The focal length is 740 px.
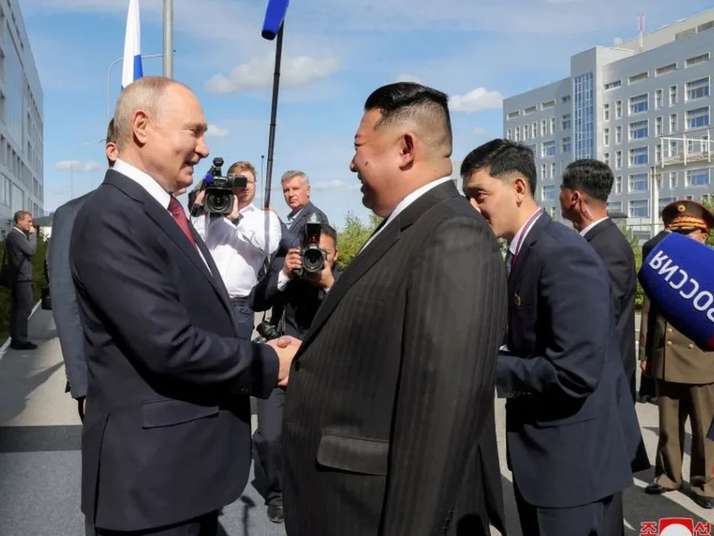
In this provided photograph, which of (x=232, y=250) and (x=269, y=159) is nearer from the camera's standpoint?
(x=269, y=159)

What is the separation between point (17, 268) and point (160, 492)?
1090 centimetres

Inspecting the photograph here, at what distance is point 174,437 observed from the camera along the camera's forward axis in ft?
7.42

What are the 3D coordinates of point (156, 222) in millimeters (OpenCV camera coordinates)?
(-639, -146, 2337)

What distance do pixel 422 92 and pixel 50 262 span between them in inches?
96.8

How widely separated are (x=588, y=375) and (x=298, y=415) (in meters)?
1.19

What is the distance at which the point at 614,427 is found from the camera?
9.75ft

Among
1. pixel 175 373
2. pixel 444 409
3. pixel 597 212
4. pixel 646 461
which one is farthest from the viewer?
pixel 597 212

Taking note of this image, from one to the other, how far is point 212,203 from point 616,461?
2780 mm

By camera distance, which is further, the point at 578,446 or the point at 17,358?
the point at 17,358

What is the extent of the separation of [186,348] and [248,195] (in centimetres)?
329

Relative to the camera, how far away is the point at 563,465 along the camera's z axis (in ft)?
9.24

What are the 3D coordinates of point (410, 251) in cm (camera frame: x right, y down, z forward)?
(14, -4, 190)

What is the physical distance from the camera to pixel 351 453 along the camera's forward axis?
1.90 metres

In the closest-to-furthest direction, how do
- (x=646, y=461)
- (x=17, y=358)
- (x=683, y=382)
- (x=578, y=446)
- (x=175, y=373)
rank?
(x=175, y=373) < (x=578, y=446) < (x=646, y=461) < (x=683, y=382) < (x=17, y=358)

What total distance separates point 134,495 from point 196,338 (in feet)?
1.67

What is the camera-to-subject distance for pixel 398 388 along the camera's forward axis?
184 centimetres

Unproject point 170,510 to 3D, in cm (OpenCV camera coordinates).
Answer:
(-57, 75, 225)

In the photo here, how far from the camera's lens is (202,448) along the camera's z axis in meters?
2.32

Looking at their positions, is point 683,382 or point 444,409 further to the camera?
point 683,382

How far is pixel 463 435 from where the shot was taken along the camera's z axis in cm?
181

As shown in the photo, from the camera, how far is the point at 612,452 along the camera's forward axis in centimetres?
291

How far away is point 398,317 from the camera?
1.86 meters
